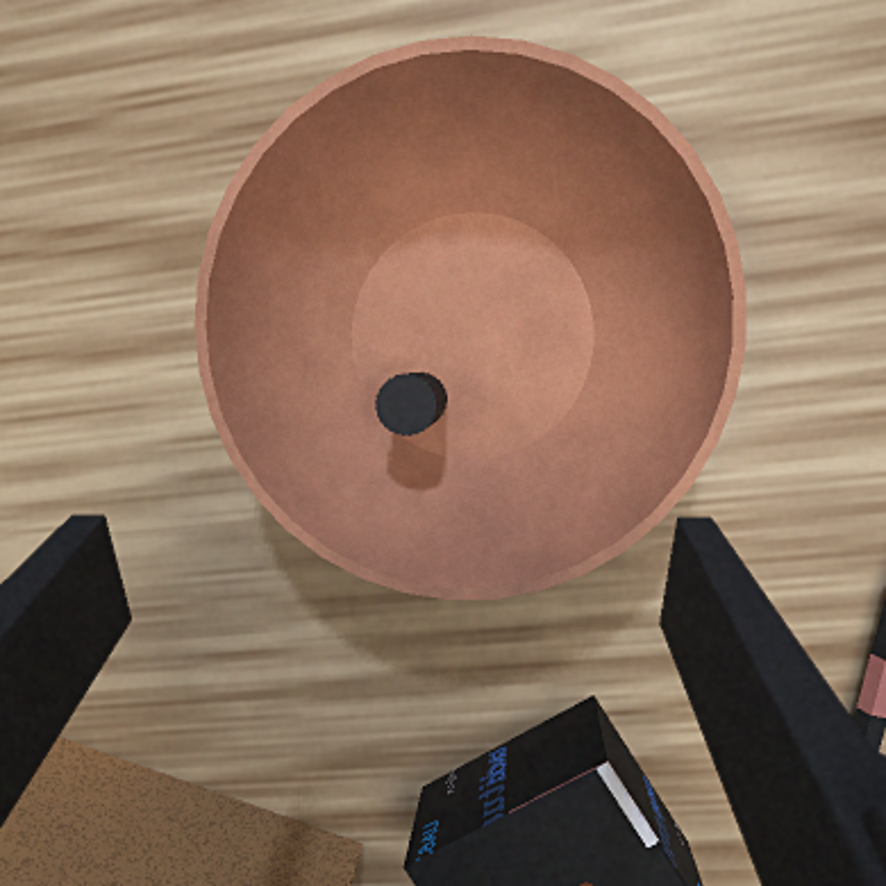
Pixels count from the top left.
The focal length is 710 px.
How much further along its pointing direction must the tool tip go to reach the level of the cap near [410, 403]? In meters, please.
0.084 m
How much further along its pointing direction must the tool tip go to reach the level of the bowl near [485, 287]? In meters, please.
0.120 m
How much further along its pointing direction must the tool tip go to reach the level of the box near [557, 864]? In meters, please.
0.033 m
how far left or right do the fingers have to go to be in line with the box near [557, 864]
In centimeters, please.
right: 3.9 cm
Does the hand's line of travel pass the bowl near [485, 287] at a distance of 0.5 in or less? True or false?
false
